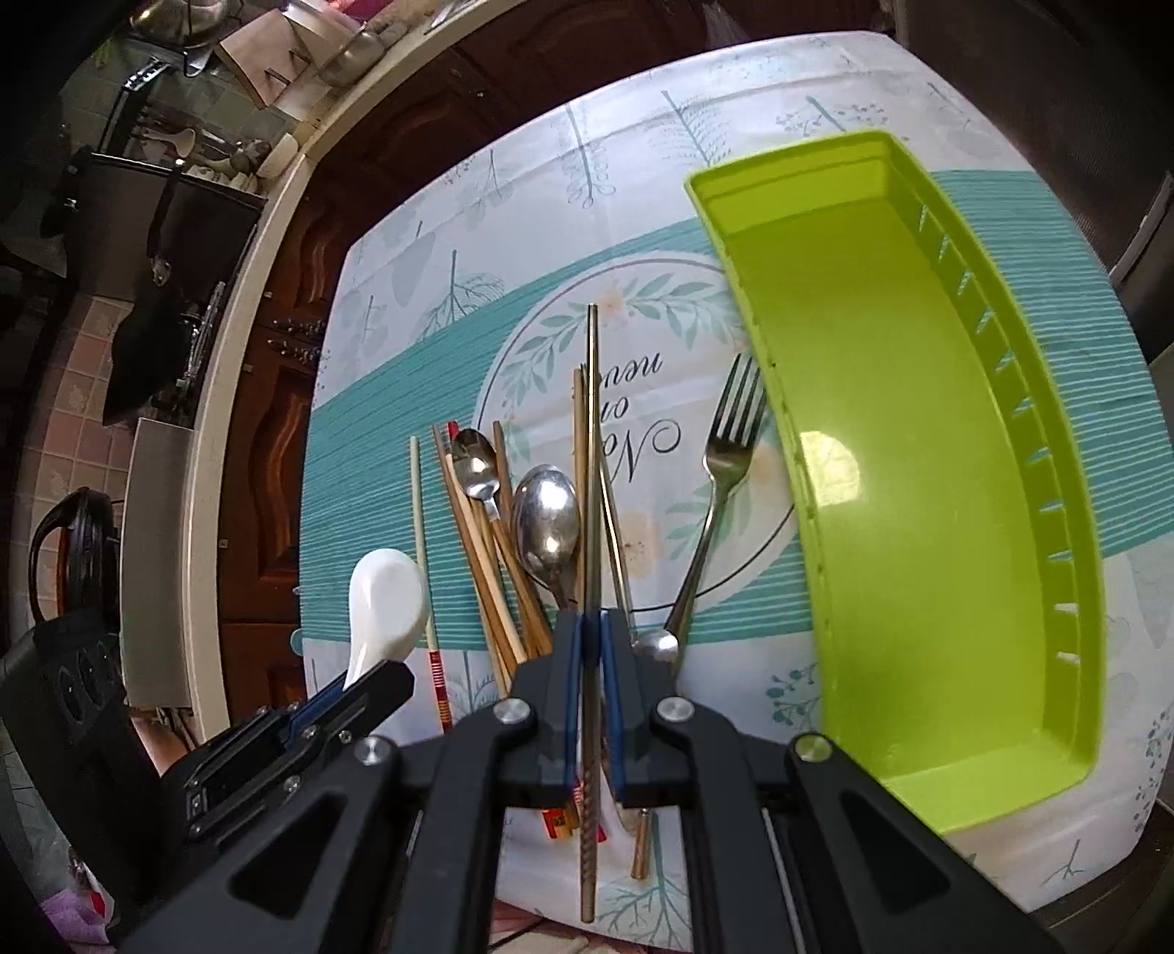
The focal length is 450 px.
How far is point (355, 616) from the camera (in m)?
0.16
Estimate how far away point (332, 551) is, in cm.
34.4
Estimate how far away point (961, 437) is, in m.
0.14
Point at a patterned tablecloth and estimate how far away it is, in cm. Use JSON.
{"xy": [514, 184], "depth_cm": 30.8}
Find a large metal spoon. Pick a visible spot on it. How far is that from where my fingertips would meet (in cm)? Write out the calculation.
Where the fingertips would meet: at (592, 629), depth: about 12.9 cm
Large metal spoon: at (547, 521), depth: about 22.5 cm
Forward = object depth - fingertip depth = 22.5 - 12.9 = 9.6 cm
Right of the fingertips: about -2.2 cm
Down from the fingertips: about -2.9 cm
Total distance = sqrt(forward^2 + right^2 + down^2) = sqrt(9.6^2 + (-2.2)^2 + (-2.9)^2) = 10.3 cm
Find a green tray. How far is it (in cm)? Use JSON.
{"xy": [918, 514], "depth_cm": 14.9}
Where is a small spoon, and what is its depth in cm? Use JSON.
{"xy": [474, 462], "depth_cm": 25.3}
